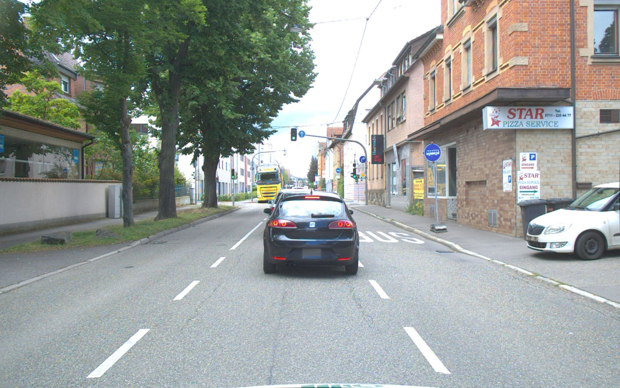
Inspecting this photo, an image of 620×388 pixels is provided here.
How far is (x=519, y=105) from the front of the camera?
48.6 ft

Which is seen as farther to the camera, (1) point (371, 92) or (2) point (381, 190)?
(1) point (371, 92)

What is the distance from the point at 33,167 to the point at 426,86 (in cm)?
2137

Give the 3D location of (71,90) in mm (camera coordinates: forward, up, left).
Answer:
(37276, 6864, 17396)

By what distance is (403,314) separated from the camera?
6.52 metres

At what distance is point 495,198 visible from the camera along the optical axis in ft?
54.8

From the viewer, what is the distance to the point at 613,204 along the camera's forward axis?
10.7m

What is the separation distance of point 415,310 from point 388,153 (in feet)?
99.2

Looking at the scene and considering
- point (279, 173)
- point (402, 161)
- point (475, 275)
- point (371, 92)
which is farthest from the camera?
point (371, 92)

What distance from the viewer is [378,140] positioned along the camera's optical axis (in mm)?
37588

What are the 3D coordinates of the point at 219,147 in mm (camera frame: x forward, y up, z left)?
(32396, 2552, 5942)

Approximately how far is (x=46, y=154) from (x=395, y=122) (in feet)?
67.8

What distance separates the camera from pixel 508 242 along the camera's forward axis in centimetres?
1407

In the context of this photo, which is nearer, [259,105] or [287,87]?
[287,87]

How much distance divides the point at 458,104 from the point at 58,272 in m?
15.4

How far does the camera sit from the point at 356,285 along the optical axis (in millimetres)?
8498

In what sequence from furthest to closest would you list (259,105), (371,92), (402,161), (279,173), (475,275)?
(371,92) > (279,173) > (259,105) > (402,161) > (475,275)

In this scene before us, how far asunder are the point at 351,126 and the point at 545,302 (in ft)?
176

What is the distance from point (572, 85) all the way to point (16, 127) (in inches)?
836

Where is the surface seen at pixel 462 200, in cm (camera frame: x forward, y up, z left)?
(2008, -37, -568)

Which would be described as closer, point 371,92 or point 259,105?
point 259,105

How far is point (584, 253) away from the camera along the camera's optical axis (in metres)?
10.6

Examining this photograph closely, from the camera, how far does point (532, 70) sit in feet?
49.4
